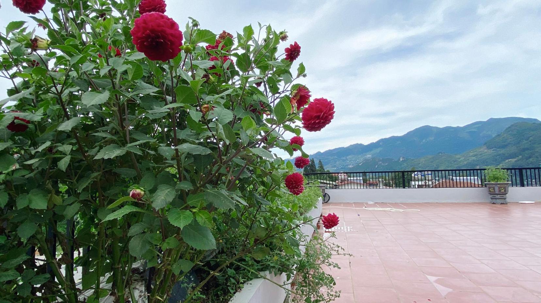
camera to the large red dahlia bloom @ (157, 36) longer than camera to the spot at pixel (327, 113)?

no

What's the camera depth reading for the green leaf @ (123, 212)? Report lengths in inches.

25.1 inches

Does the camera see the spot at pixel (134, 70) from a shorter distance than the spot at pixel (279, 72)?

yes

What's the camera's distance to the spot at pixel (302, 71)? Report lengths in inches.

34.2 inches

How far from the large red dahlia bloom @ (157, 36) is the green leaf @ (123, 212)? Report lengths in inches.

13.8 inches

